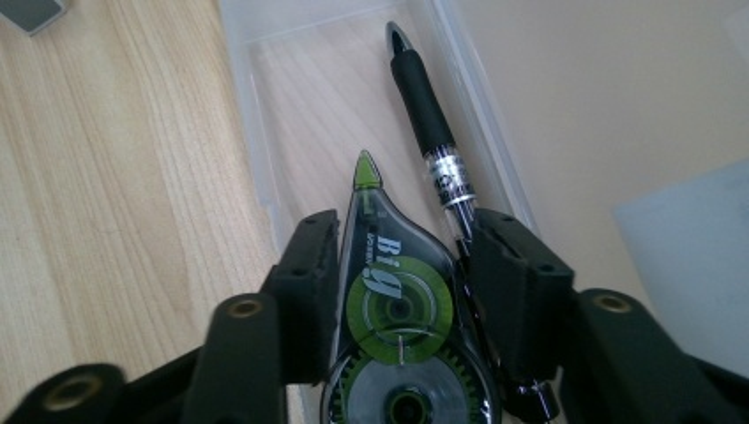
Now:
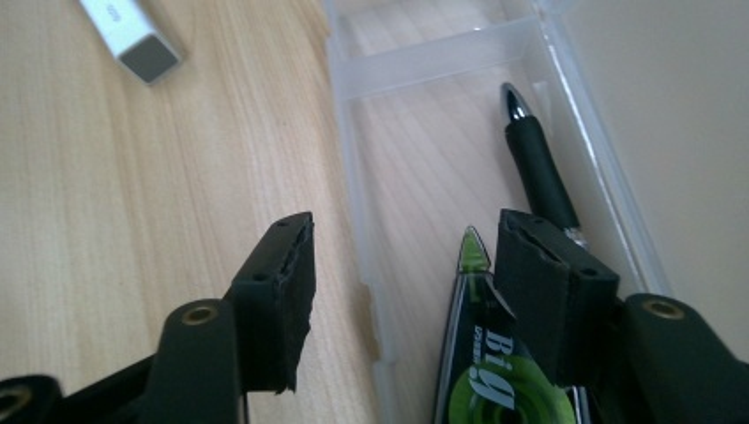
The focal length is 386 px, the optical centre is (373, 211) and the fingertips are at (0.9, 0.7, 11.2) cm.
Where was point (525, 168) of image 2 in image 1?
[408, 97]
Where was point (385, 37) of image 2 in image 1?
out of view
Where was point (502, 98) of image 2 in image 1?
[388, 35]
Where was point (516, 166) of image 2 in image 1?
[401, 96]
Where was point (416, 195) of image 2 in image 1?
[314, 130]
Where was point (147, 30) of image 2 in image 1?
out of view
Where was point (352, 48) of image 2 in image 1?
out of view
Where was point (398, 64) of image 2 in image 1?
[293, 9]
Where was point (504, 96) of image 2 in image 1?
[389, 33]
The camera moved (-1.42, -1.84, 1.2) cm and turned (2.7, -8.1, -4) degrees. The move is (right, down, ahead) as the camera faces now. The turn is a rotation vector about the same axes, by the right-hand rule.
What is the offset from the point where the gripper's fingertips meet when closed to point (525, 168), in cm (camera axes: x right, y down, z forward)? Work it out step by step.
Match in image 1: (408, 97)
Lens distortion: small
Without the rotation = (408, 97) rotated by (-2.7, 8.1, 4) degrees = (471, 119)
Parallax in x = 471 − 525 = -54 px
Pixels from centre = 471 − 373 = 98 px
Depth = (focal length × move right − pixels from centre × move ahead) / parallax = (386 × (-1.42) − 98 × 1.2) / (-54) = (-548.12 − 117.6) / (-54) = -665.72 / (-54) = 12.3 cm
Right of the camera = (x − centre x) × depth / focal length = (525 − 373) × 12.3 / 386 = 4.8 cm
Down from the camera = (y − centre y) × depth / focal length = (168 − 211) × 12.3 / 386 = -1.4 cm
Offset = (right, down, depth) − fingertips = (4.8, -1.4, 12.3) − (0.9, 0.7, 11.2) = (3.9, -2.1, 1.1) cm
Between the fingers? no
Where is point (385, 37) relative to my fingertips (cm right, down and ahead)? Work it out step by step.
Match in image 1: out of view, so can't triangulate
Depth ≈ 15.5 cm
Right of the camera = (x − centre x) × depth / focal length = (385 − 373) × 15.5 / 386 = 0.5 cm
Down from the camera = (y − centre y) × depth / focal length = (37 − 211) × 15.5 / 386 = -7.0 cm
Offset = (right, down, depth) − fingertips = (0.5, -7.0, 15.5) − (0.9, 0.7, 11.2) = (-0.4, -7.7, 4.3) cm
Between the fingers? no
